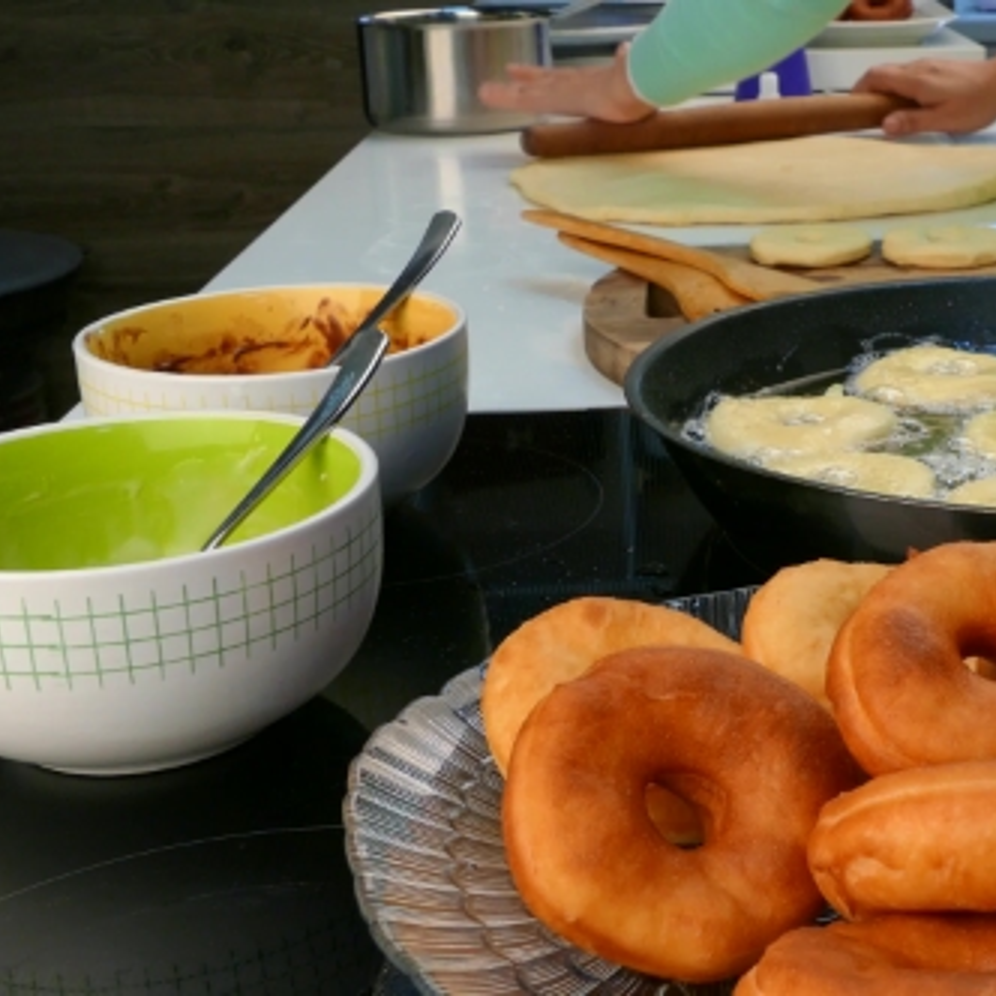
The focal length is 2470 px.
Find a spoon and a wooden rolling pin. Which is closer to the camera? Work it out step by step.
Spoon: at (346, 373), depth ≈ 77.2 cm
Wooden rolling pin: at (715, 124), depth ≈ 153.5 cm
Compare the depths: 77.2 < 153.5
Closer to the camera: spoon
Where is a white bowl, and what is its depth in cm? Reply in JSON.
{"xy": [379, 415], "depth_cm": 81.2}
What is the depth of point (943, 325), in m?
1.002
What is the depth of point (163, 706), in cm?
66.6
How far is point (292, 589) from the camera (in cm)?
67.5
